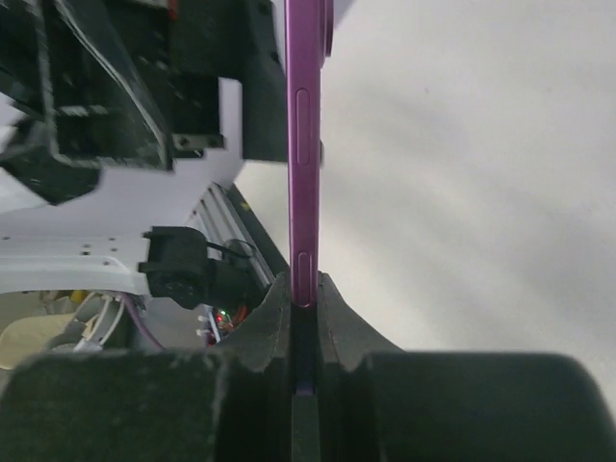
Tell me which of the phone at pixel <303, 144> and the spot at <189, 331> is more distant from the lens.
the spot at <189, 331>
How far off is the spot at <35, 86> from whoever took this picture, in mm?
approximately 250mm
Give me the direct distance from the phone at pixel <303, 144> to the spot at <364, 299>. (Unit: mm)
approximately 309mm
